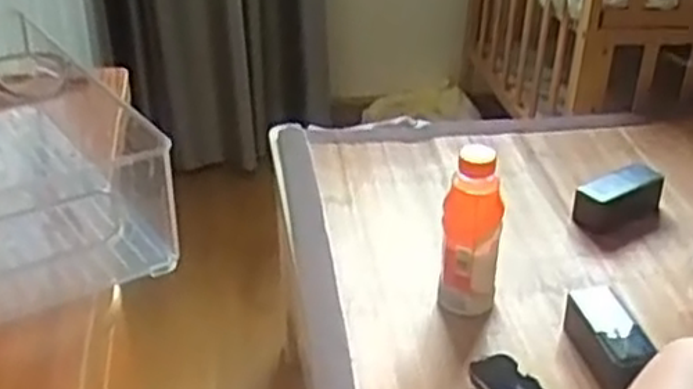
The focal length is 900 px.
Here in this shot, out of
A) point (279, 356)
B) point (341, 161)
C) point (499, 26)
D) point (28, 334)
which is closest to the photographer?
point (28, 334)

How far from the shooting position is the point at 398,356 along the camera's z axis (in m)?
0.952

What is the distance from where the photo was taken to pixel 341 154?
1.340 m

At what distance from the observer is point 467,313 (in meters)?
1.027

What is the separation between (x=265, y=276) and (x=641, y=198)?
84.7 centimetres

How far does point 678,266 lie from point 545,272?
0.160 meters

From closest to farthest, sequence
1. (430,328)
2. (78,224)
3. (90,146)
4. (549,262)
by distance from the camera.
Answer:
(78,224)
(90,146)
(430,328)
(549,262)

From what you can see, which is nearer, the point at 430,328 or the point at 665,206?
the point at 430,328

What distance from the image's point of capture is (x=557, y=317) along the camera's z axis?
1.027m

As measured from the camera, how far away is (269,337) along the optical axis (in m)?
1.576

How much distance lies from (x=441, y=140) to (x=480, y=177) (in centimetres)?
39.8

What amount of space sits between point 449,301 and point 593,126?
519mm

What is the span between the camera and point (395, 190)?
1.253 metres

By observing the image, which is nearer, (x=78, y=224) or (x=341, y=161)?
(x=78, y=224)

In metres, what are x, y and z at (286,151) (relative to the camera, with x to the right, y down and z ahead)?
(-0.090, -0.064, 1.371)

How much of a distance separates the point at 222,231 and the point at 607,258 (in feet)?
2.899

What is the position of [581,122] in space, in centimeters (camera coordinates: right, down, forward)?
(37.1, -11.4, 140.4)

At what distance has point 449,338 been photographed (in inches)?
38.56

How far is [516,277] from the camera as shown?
113.3 centimetres

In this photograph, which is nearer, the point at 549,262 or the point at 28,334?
the point at 28,334

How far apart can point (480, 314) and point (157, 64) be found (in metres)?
1.192

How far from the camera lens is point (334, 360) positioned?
0.918 meters

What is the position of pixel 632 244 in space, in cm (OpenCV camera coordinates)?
(37.3, 6.5, 115.0)
